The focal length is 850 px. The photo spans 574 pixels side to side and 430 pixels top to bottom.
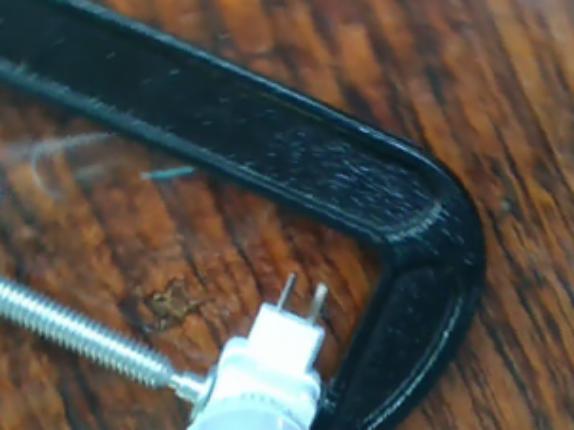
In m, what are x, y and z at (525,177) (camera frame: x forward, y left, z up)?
(0.354, -0.097, 0.015)

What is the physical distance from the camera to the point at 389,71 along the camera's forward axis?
352 mm

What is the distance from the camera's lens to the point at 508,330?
359 mm

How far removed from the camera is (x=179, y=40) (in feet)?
1.124

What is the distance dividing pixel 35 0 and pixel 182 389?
16.7 centimetres

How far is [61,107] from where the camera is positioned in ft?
1.129

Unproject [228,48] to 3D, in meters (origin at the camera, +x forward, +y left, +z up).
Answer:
(0.353, 0.024, 0.069)

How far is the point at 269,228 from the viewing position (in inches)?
14.12

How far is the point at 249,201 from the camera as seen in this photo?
358 mm

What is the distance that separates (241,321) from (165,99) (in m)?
0.098

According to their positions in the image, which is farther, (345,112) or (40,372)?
(40,372)

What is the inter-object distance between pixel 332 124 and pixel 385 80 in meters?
0.031

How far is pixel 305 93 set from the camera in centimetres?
34.5

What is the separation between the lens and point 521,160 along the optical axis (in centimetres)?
35.3

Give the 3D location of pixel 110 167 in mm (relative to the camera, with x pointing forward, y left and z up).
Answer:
(358, 74, 20)

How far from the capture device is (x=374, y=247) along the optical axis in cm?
34.3

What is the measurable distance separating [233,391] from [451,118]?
0.469 feet

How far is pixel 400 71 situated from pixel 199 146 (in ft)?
0.288

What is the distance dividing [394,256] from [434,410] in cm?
7.1

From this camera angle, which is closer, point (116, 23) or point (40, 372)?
point (116, 23)
